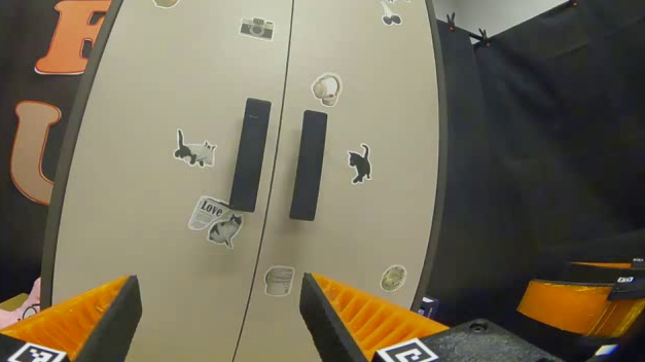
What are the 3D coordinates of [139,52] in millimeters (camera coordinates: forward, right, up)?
(352, -237, 190)

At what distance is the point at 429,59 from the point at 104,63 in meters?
0.497

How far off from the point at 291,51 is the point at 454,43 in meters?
1.056

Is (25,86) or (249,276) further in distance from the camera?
(25,86)

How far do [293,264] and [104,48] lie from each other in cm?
41.9

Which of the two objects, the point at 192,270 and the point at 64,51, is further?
the point at 64,51

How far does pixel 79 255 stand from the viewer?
1.058ft

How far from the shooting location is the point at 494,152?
1.230m

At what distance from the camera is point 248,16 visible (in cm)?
40.3

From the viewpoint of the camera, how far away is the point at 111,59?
339 mm

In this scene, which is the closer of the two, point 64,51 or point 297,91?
point 297,91

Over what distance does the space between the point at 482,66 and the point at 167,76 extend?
4.379 ft

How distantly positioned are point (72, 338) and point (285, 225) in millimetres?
336

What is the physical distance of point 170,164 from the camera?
367 millimetres

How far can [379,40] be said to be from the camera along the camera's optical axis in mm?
465

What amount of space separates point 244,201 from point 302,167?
3.39 inches

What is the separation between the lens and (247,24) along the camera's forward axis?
15.82 inches

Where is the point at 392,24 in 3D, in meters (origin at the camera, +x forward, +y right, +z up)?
(0.475, 0.131, 0.275)

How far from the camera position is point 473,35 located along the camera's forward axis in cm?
123.2

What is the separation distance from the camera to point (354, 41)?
1.483 feet

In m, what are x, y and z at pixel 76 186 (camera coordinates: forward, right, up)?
(0.324, -0.297, -0.022)
